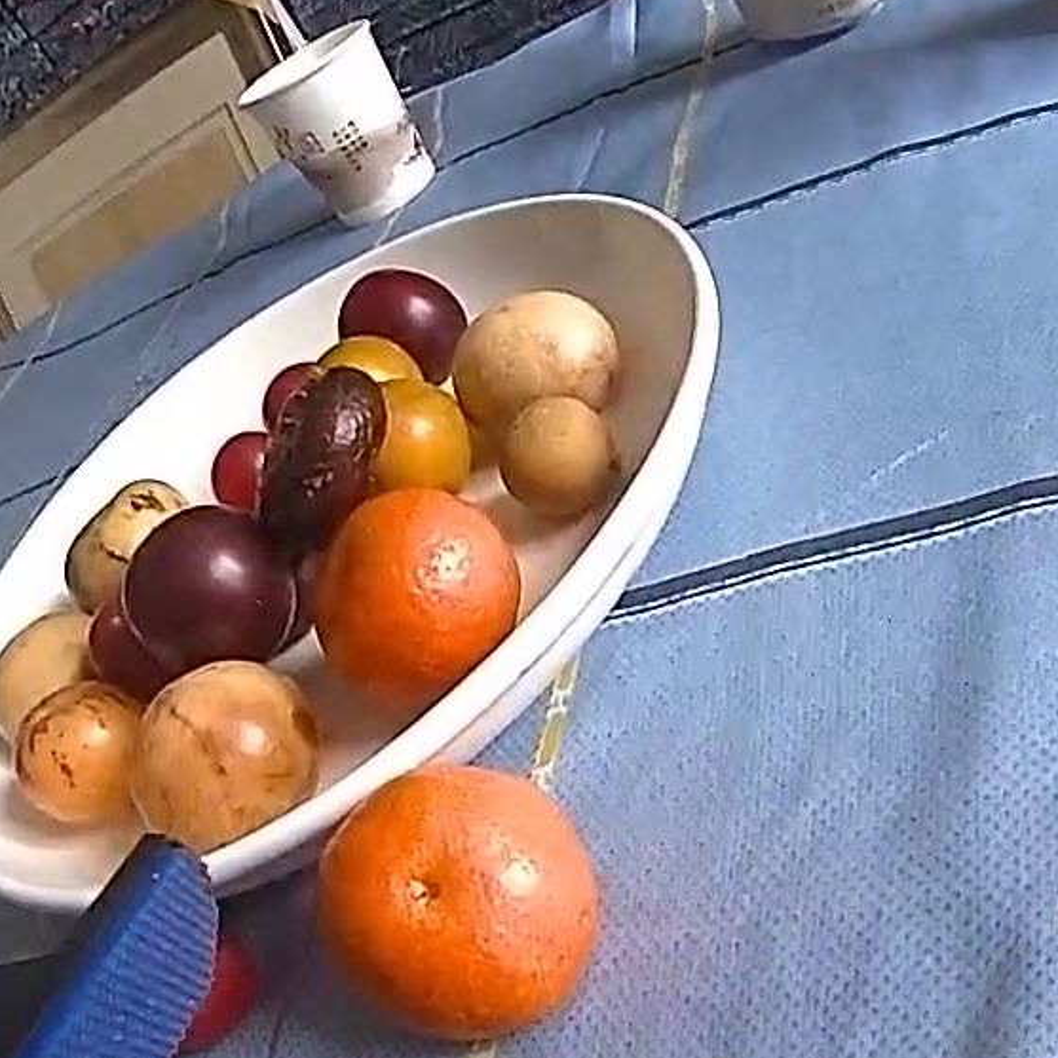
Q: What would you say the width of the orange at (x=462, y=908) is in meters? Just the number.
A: 0.046
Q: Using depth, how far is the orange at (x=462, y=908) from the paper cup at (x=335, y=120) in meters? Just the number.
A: 0.426
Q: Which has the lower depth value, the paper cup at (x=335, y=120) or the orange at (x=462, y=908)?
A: orange
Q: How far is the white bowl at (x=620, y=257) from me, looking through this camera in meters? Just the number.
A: 0.322
